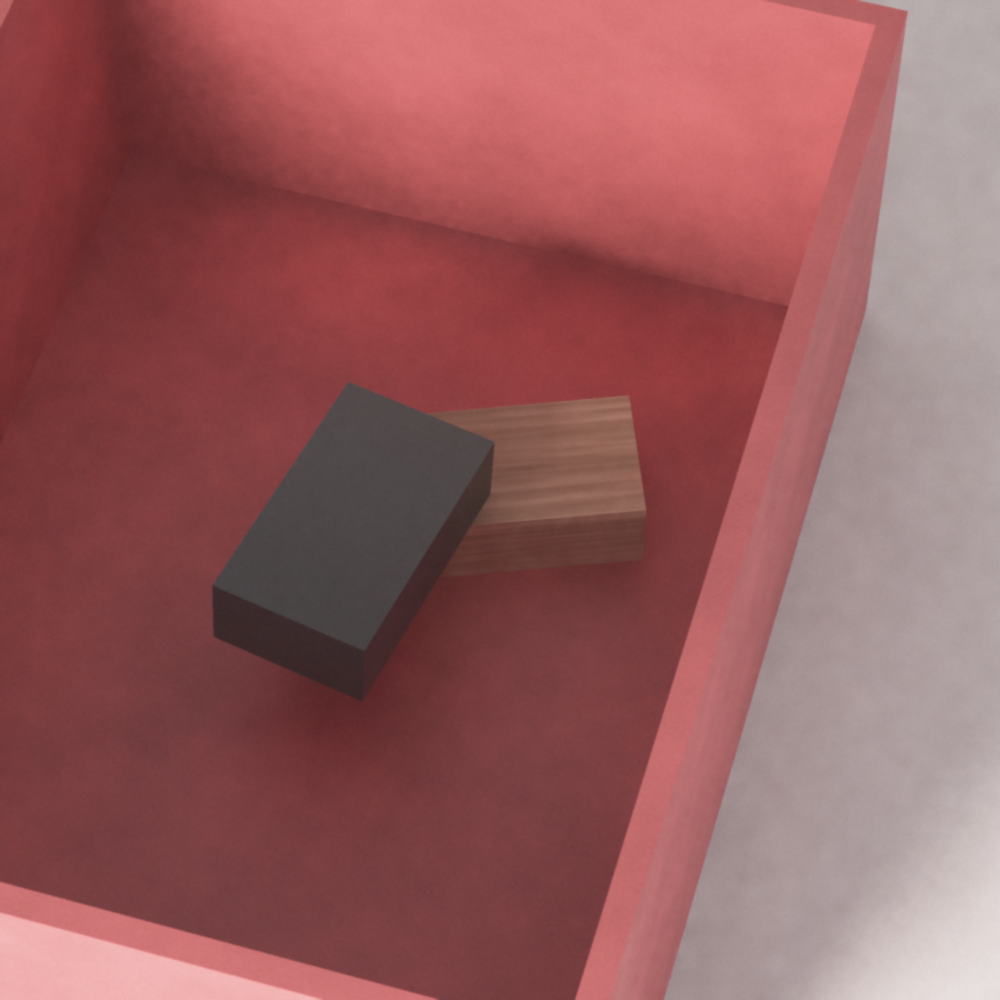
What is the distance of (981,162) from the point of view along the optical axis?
1.35m

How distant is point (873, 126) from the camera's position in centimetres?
114.8

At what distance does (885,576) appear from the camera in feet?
4.11

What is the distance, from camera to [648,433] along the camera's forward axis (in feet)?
4.21

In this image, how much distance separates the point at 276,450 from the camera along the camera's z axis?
127.9cm

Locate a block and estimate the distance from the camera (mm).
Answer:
(353, 540), 1177 mm

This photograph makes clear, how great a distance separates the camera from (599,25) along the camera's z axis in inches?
47.69

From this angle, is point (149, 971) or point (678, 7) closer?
point (149, 971)

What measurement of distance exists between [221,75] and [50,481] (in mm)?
165

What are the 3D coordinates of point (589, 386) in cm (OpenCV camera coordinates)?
(3.3, -4.2, 129.4)

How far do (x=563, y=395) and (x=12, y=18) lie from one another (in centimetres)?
25.1

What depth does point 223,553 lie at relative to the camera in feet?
4.12

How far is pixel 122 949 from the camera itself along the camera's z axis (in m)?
0.99

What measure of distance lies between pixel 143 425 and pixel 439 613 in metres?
0.14

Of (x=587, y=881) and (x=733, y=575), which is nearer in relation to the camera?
(x=733, y=575)

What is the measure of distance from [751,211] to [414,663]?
208 mm

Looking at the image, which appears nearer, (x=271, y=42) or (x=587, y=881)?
(x=587, y=881)

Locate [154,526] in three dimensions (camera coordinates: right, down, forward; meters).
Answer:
(-0.125, 0.010, 1.262)
